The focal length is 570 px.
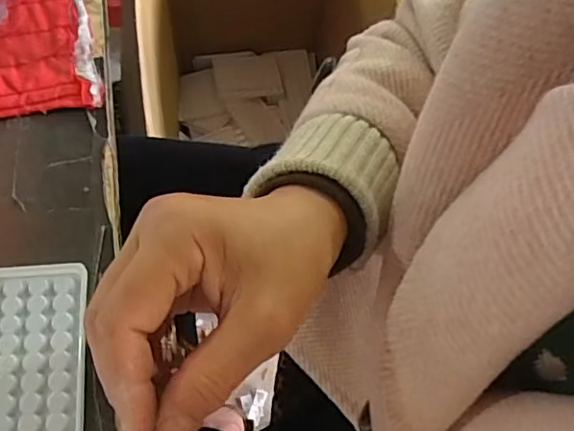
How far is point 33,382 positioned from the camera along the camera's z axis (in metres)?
0.319

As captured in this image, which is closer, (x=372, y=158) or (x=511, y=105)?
(x=511, y=105)

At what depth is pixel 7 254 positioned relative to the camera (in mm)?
362

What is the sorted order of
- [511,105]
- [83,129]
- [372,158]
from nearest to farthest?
[511,105], [372,158], [83,129]

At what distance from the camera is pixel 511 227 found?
0.676 ft

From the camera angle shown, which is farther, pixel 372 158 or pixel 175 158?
pixel 175 158

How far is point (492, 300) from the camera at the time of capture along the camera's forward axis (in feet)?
0.719

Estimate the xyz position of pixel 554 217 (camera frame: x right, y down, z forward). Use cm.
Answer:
(8.5, 0.1, 19.6)

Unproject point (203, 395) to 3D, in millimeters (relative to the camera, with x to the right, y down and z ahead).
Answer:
(-31, 65, 205)

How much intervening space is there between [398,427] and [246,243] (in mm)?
121

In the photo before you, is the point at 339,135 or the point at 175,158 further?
the point at 175,158

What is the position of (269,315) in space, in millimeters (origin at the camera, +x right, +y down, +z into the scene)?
(-7, 37, 214)

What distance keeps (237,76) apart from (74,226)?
0.841 metres

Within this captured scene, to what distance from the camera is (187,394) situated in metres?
0.204

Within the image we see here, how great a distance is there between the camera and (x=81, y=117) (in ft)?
1.323

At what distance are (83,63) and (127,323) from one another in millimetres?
289

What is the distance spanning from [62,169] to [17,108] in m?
0.062

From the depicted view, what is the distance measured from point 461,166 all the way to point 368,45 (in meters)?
0.140

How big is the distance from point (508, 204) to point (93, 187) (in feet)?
0.893

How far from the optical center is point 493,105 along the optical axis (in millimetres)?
238

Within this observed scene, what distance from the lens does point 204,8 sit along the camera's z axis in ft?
3.448

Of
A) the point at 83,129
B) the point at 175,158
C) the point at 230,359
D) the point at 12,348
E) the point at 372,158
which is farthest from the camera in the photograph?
the point at 175,158

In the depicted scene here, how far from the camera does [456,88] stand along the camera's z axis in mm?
241
